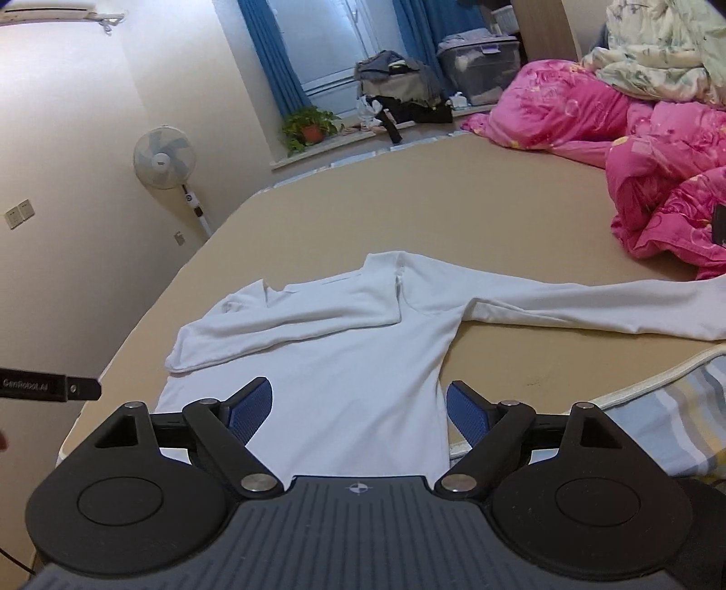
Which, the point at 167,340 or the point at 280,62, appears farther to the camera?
the point at 280,62

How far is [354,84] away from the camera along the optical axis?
7.192 ft

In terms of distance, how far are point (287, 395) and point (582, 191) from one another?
737 mm

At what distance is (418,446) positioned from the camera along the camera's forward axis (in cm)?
29.7

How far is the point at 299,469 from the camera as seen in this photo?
312 millimetres

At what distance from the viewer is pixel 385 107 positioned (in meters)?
1.855

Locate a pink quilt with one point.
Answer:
(635, 150)

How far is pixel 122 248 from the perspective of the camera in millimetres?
1547

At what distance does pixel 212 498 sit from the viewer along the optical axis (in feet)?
0.163

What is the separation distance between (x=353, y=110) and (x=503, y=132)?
1.510 m

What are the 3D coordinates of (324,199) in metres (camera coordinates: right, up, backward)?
(-0.129, 0.363, -1.079)

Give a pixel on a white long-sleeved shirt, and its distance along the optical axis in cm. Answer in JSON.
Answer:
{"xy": [344, 354], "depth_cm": 42.5}

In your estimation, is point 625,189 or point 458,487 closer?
point 458,487

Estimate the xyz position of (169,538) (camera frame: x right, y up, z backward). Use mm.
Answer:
(-31, -37, -38)

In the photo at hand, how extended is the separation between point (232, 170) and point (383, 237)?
1.788m

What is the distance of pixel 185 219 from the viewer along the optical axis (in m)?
2.065

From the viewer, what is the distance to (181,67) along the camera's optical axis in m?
1.582

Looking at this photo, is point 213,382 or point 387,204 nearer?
point 213,382

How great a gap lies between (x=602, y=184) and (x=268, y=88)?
238.5 centimetres
